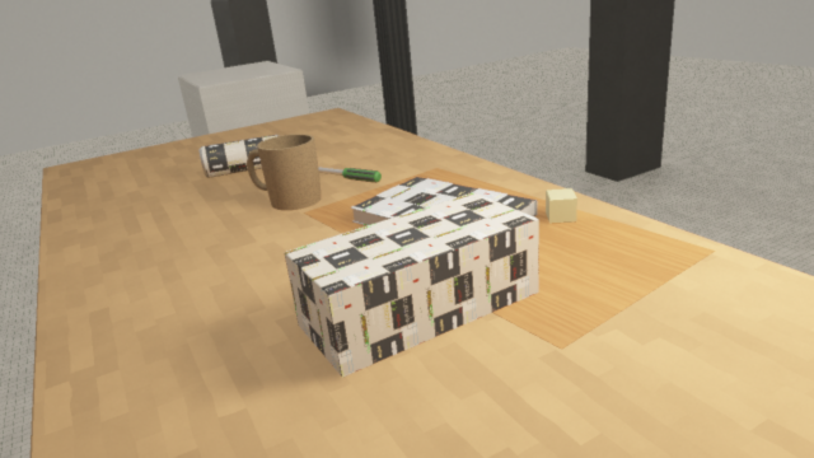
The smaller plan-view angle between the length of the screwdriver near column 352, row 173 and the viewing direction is 55°.
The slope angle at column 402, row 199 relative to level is 0°.
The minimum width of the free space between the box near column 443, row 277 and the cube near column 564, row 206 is 11.9 centimetres.
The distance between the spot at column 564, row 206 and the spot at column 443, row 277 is 25.9 centimetres.
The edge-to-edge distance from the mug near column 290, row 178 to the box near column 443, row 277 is 27.9 centimetres.
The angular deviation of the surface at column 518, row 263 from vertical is 0°.
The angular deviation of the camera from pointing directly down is 66°.
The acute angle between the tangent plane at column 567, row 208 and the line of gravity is 0°.
